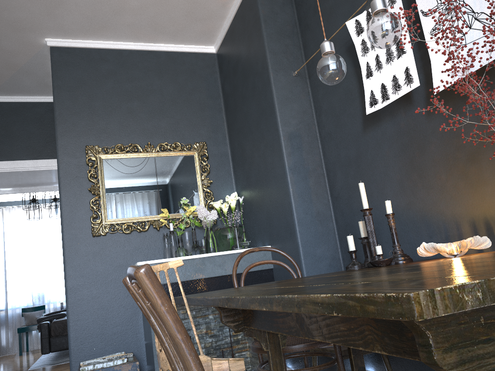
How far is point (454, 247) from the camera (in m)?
1.568
